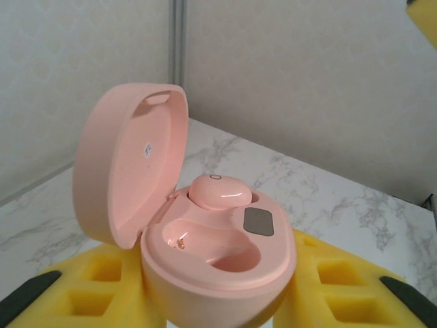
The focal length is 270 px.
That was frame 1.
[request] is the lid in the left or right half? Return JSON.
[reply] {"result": "left"}
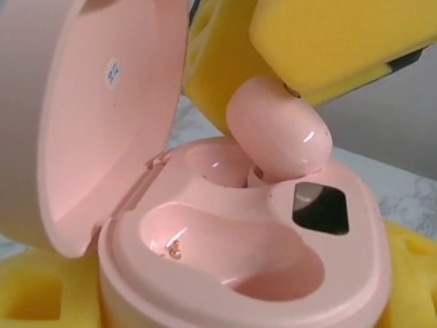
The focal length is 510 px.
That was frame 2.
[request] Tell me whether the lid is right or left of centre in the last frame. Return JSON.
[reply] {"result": "left"}
